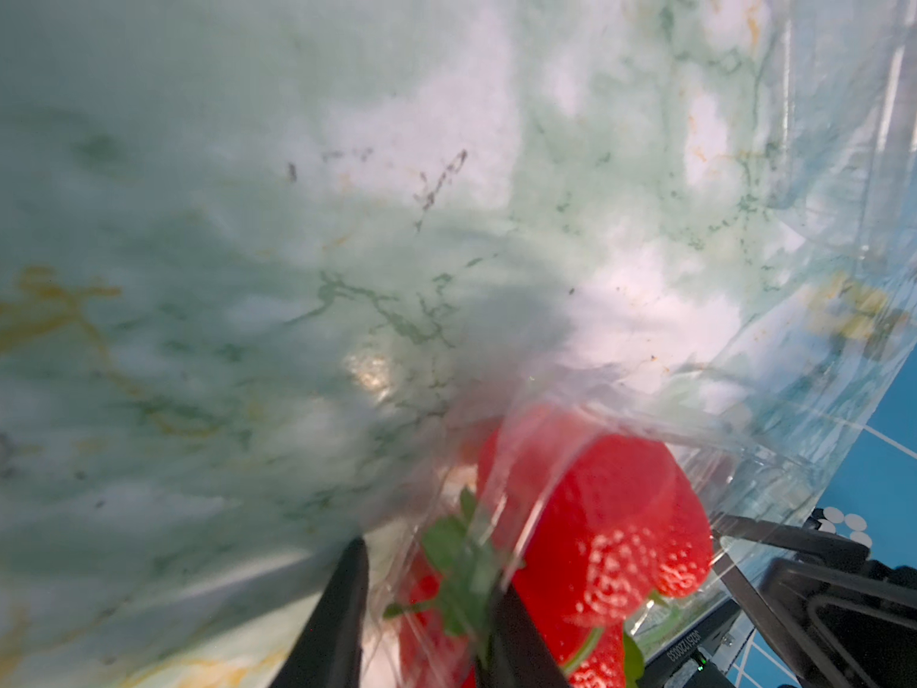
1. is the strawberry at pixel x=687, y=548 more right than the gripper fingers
Yes
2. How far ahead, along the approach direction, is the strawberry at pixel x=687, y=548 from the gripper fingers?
Approx. 1.0 centimetres
